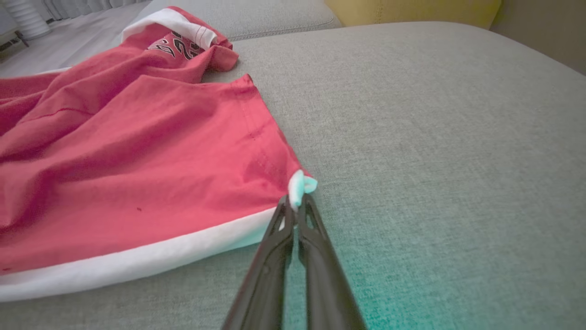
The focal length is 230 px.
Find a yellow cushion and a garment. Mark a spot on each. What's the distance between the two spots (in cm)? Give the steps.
Yellow cushion: at (357, 12), depth ≈ 47.8 cm
Garment: at (149, 165), depth ≈ 14.1 cm
Gap across the image ≈ 42.5 cm
Depth gap = 47.8 − 14.1 = 33.7 cm
Straight-line distance = √(gap across the image² + depth gap²) = √(42.5² + 33.7²) = 54.2 cm
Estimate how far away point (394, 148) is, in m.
0.149
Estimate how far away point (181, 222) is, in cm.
11.7
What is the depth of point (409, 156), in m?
0.145
